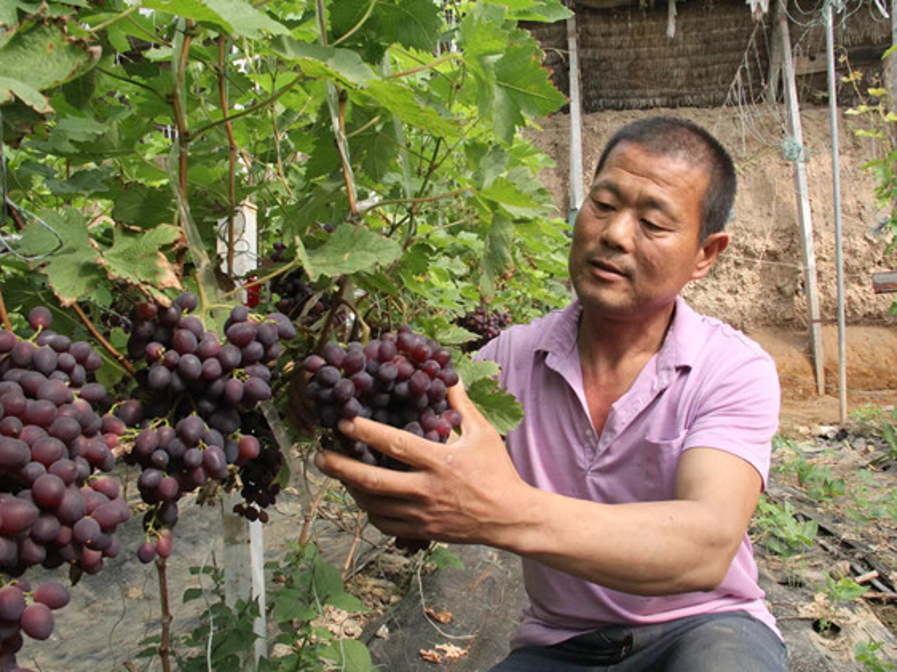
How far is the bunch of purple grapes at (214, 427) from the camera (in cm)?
99.2
